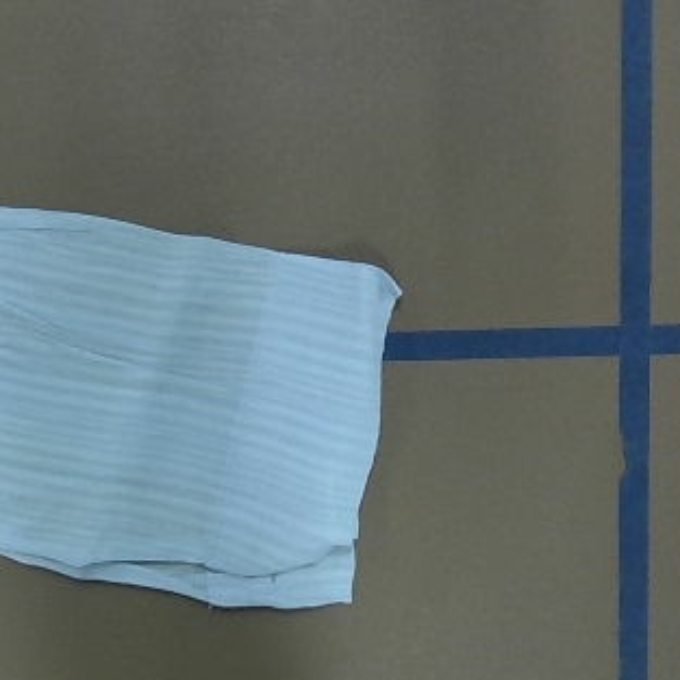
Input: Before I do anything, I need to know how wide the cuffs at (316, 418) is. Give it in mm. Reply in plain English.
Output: The cuffs at (316, 418) is roughly 48 millimetres across.
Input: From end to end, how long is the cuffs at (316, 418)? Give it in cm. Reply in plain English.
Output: The physical length of the cuffs at (316, 418) comes to roughly 11.7 centimetres.
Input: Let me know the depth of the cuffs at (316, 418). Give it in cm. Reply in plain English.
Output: The cuffs at (316, 418) lies at roughly 34.1 centimetres from the camera.
